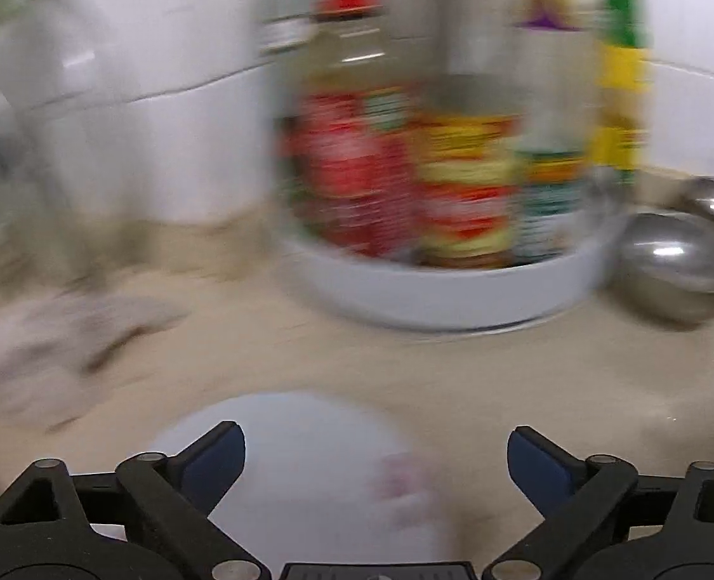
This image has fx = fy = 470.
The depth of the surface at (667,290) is 0.28 meters.
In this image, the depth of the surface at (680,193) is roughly 0.40 meters.
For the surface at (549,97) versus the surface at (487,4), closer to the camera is the surface at (487,4).
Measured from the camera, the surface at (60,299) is 0.32 meters away.
